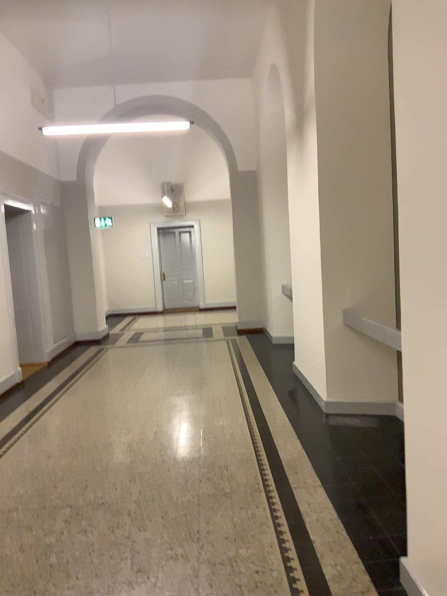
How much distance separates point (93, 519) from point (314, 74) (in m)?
3.96

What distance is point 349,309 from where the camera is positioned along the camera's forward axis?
4492 millimetres

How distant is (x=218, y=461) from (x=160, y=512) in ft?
2.48

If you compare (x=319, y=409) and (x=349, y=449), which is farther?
(x=319, y=409)

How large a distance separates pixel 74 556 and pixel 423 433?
1.83 m

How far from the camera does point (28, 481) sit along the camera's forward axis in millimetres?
3436

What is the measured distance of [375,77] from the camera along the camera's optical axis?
418 centimetres

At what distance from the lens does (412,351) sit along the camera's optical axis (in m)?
2.05

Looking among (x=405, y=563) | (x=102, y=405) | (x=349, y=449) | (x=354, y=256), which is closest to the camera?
(x=405, y=563)

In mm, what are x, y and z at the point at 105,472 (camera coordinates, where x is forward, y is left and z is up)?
(3535, 840, -1293)

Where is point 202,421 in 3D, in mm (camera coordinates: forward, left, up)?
(4375, 176, -1148)

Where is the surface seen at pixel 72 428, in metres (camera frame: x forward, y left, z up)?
(4.30, 1.30, -1.19)

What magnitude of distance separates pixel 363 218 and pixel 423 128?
2624mm

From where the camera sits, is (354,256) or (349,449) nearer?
(349,449)

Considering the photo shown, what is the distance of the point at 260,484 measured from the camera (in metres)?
3.22

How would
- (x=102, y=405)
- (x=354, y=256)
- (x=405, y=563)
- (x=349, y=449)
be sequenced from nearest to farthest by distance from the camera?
1. (x=405, y=563)
2. (x=349, y=449)
3. (x=354, y=256)
4. (x=102, y=405)

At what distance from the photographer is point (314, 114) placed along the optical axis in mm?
4477

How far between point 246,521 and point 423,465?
1.21m

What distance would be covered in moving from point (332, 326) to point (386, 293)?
1.82ft

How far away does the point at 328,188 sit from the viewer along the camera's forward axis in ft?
14.6

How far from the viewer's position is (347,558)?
2.38 metres

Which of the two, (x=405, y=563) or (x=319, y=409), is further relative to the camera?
(x=319, y=409)

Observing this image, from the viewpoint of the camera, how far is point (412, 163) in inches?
74.3
